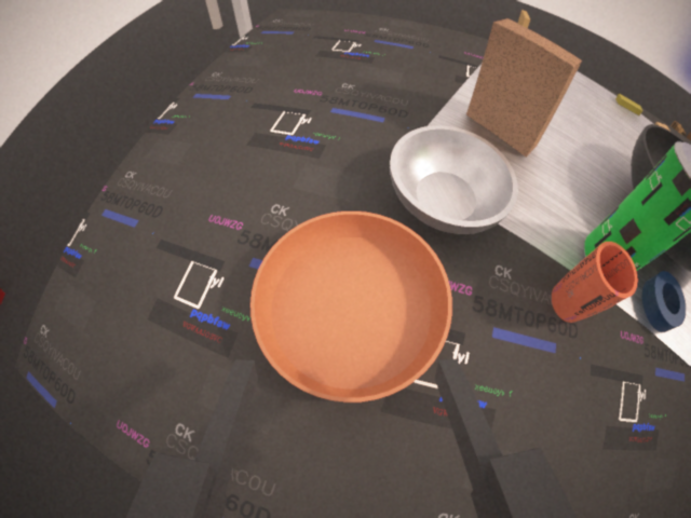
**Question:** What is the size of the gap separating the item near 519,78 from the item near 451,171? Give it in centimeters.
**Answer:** 6.1 cm

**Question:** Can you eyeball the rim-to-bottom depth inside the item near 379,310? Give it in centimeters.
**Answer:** 2.1 cm

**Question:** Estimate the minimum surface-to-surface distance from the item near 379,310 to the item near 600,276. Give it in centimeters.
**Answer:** 9.3 cm

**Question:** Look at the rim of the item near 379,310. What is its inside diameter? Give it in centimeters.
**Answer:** 11.8 cm

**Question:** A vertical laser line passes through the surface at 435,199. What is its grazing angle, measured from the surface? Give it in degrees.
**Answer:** 90 deg

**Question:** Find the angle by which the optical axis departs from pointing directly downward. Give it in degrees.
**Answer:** 26 deg

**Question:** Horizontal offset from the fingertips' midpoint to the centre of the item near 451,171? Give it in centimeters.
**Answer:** 16.5 cm

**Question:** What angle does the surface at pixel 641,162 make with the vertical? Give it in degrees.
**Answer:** 6 deg

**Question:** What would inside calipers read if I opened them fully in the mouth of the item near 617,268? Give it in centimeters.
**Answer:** 3.5 cm

